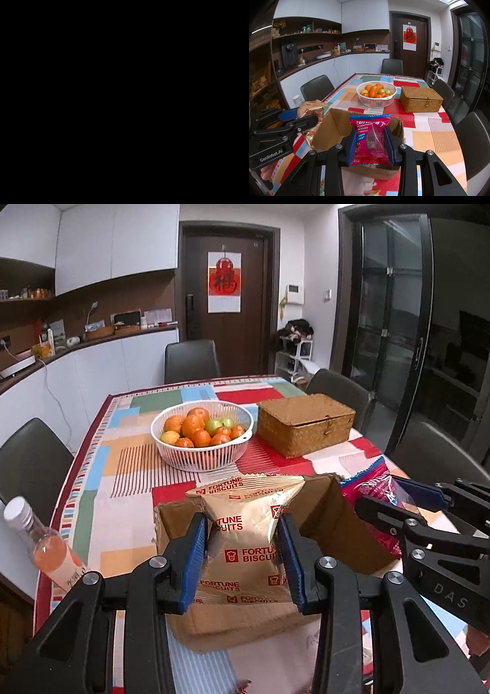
- Which one is closer to the lens, the biscuit bag at (312, 114) or the point at (329, 130), in this image?
- Pretty sure it's the biscuit bag at (312, 114).
- Camera-to-pink hawthorn snack bag at (370, 140) range?
- Looks like 0.104 m.
- Tell me how far into the scene the point at (304, 52) sits, measured from the camera.
- Approximately 1.093 m.
